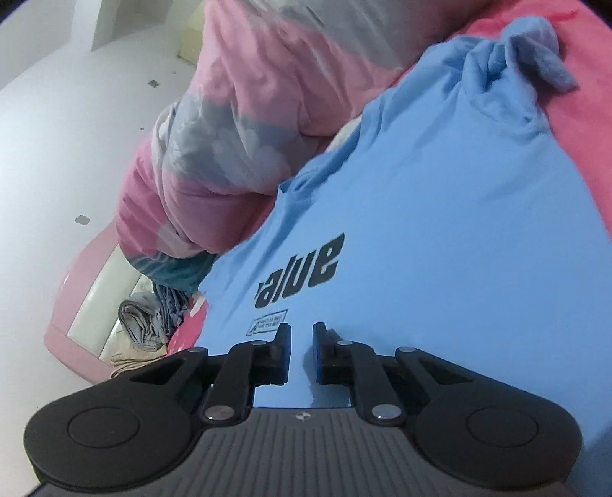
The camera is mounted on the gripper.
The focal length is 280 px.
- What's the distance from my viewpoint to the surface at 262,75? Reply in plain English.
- 32.9 centimetres, roughly.
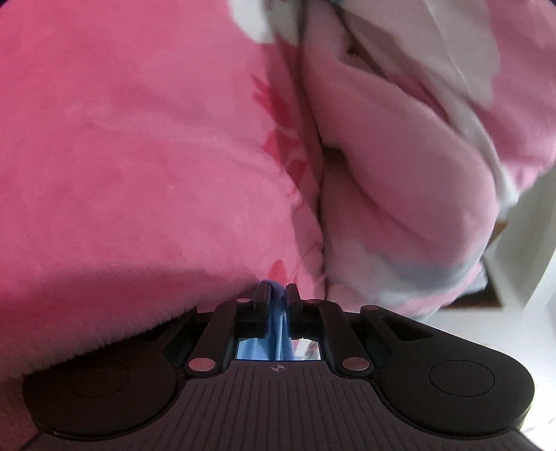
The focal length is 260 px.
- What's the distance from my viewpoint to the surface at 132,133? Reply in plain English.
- 6.3 centimetres, roughly.
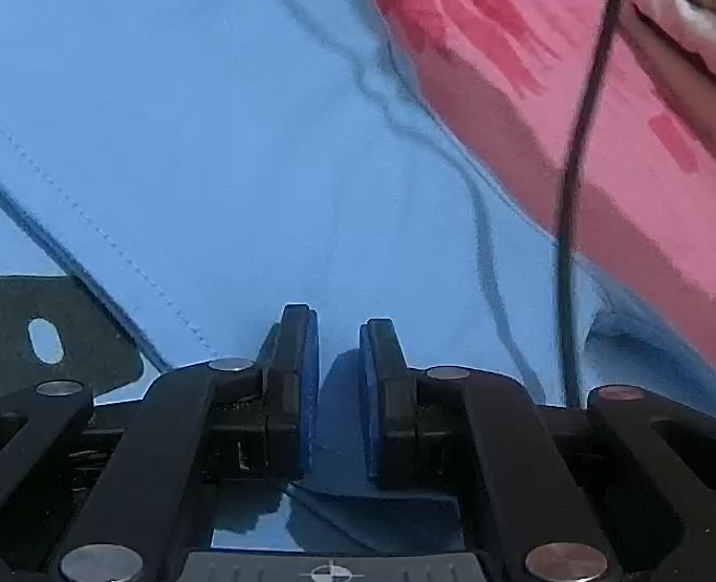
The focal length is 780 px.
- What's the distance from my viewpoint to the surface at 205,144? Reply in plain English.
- 17.3 centimetres, roughly.
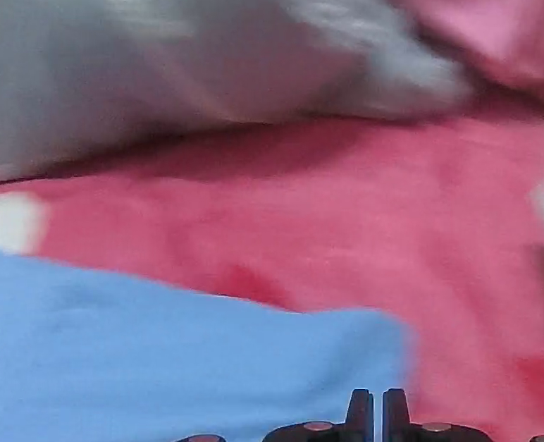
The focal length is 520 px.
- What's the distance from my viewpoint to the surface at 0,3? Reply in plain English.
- 27.6 centimetres, roughly.
